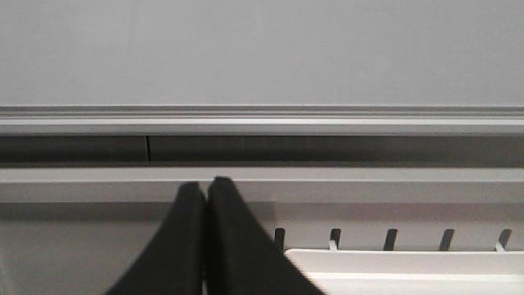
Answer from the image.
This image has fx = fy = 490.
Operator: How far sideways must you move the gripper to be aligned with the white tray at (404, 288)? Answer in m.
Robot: 0.141 m right
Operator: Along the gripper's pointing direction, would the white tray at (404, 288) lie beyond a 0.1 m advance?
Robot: yes
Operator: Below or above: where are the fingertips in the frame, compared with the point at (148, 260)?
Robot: above
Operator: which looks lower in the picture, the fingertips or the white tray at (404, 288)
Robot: the white tray at (404, 288)
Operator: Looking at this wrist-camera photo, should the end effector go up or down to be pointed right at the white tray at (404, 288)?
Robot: down
